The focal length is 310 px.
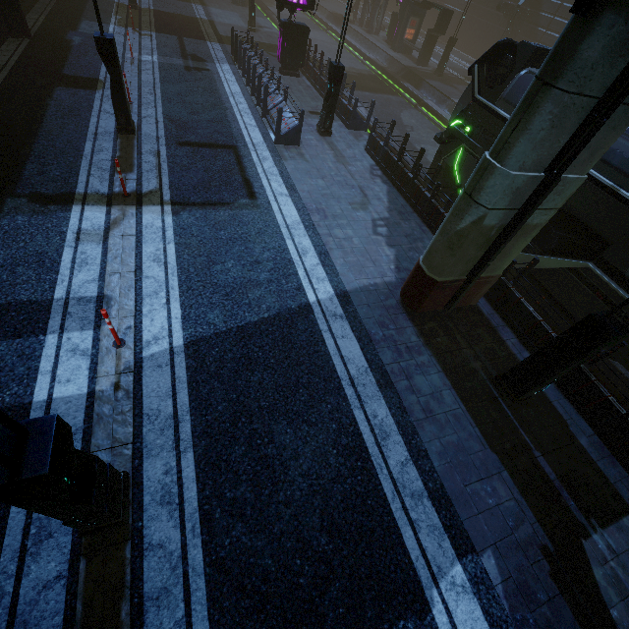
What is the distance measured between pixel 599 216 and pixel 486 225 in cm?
369

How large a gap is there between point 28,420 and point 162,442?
8.59 feet

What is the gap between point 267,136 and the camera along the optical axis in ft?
41.0

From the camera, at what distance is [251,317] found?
266 inches

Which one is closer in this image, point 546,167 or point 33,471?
point 33,471

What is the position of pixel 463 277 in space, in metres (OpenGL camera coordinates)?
(3.37, 0.83, -7.12)

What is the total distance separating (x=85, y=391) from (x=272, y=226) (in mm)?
5899

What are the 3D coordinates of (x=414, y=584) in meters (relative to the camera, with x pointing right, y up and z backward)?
(1.41, -3.80, -4.43)

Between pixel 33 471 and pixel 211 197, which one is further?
pixel 211 197

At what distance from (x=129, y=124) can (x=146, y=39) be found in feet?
37.2

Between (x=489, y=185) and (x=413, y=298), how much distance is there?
9.53ft

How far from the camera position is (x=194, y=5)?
24312 millimetres

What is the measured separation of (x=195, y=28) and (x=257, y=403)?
25.8 meters

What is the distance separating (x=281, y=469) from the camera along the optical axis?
5012 millimetres

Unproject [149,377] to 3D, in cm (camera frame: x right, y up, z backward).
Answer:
(-289, -111, -552)

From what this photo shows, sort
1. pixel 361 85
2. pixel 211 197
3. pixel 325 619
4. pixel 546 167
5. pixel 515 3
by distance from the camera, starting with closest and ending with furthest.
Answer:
pixel 325 619, pixel 546 167, pixel 211 197, pixel 361 85, pixel 515 3

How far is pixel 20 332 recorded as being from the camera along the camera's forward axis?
5535 mm

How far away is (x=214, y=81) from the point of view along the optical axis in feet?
49.5

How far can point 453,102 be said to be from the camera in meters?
22.2

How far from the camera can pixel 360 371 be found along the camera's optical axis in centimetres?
647

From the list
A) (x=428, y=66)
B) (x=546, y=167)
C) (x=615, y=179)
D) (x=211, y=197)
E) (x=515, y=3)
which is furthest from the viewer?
(x=515, y=3)

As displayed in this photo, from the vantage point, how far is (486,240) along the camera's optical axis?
20.6 ft

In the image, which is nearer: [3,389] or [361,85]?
[3,389]
